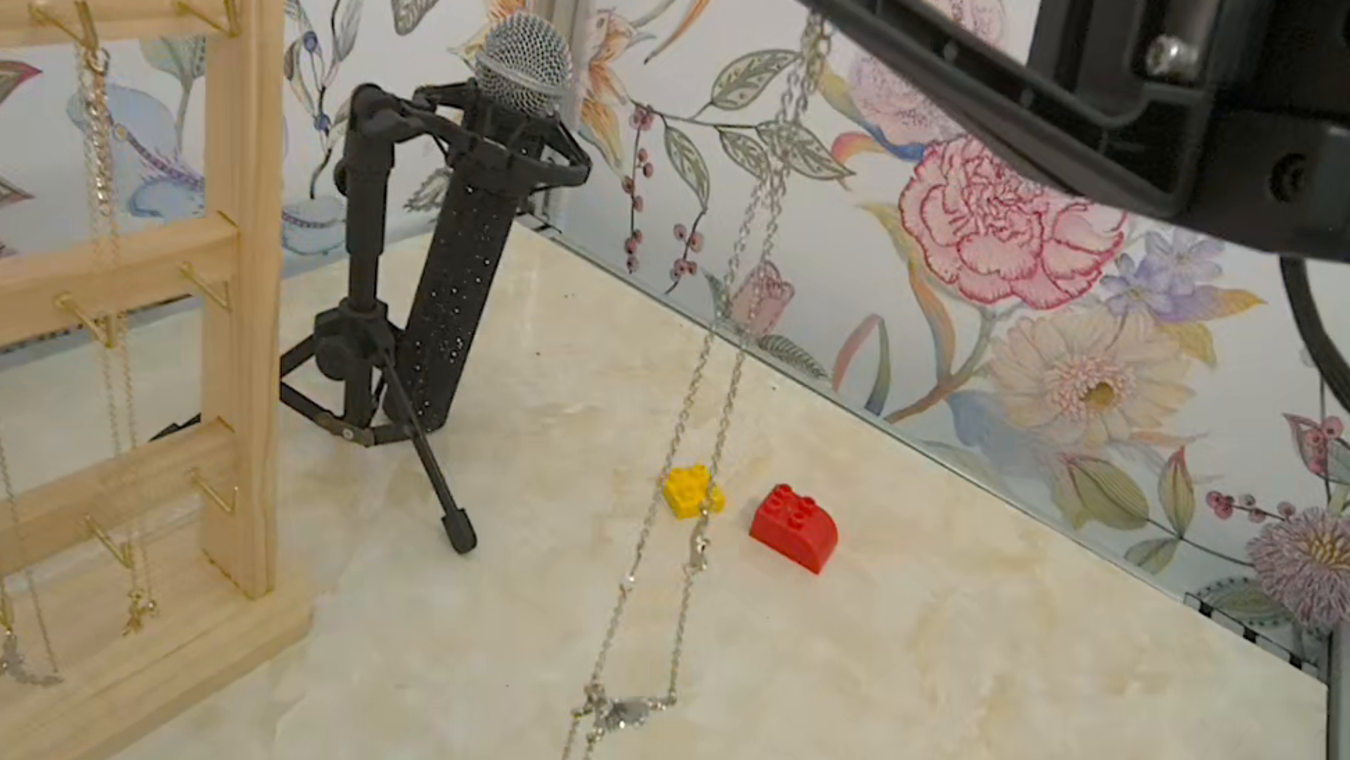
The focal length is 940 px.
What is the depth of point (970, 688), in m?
0.508
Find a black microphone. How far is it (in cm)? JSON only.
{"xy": [511, 116], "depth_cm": 48.1}
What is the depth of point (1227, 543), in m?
0.670
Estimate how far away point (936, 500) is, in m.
0.641
